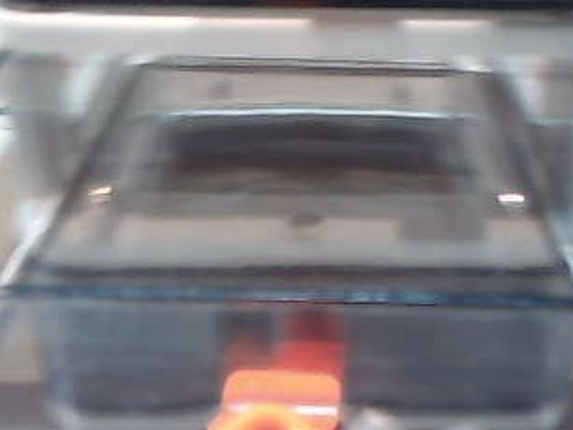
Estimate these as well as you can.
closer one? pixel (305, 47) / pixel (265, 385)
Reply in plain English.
Comparing how far pixel (305, 47) and pixel (265, 385) are from the camera, the nearer is pixel (265, 385).
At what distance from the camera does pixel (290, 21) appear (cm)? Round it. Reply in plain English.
The camera sees pixel (290, 21) at a depth of 16 centimetres.
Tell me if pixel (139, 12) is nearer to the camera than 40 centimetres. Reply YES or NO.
YES.
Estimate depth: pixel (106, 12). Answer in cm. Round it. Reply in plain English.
Pixel (106, 12) appears at a camera distance of 16 centimetres.
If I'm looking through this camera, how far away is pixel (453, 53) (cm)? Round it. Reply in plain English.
Pixel (453, 53) is at a depth of 16 centimetres.
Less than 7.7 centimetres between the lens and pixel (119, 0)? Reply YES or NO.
NO.
